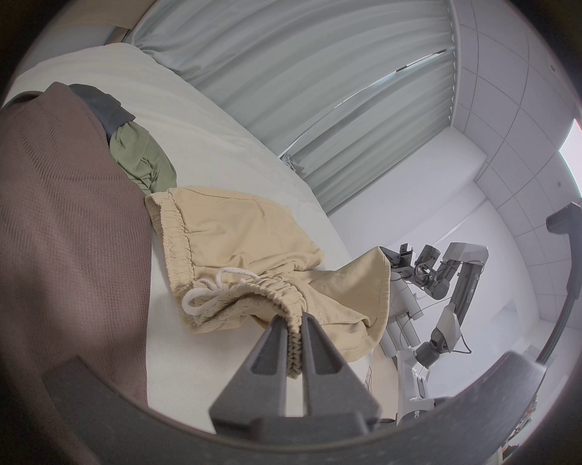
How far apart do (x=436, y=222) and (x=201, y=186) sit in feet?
9.72

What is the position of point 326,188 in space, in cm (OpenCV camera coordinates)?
(44.3, -55.2, 190.1)

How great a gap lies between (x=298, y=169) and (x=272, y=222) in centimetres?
127.9

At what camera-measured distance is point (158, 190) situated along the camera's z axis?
0.16 m

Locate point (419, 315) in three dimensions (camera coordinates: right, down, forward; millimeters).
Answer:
(1865, 1204, 1705)

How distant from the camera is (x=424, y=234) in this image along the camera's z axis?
2000 millimetres

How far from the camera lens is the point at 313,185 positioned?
1.82m

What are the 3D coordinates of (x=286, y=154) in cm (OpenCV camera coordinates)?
(-3.6, -72.0, 135.5)

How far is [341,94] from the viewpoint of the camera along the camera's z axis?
973 millimetres

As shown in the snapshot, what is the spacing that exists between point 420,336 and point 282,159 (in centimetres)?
308.4

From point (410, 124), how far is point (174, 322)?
244.6cm

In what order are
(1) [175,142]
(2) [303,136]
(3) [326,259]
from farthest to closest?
(2) [303,136]
(3) [326,259]
(1) [175,142]

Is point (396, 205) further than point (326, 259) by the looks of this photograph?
Yes

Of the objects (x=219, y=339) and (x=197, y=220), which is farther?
(x=197, y=220)

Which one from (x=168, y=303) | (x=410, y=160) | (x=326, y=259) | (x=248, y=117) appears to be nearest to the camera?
(x=168, y=303)

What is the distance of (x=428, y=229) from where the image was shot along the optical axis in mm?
1973

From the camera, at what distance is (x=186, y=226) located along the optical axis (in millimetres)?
164

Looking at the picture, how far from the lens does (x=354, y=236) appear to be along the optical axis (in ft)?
7.46

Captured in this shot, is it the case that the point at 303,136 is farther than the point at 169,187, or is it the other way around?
the point at 303,136

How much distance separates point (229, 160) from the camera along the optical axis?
0.43 meters

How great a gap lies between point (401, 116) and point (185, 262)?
2.17 meters

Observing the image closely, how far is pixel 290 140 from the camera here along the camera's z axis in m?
1.23

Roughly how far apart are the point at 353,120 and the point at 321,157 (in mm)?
471
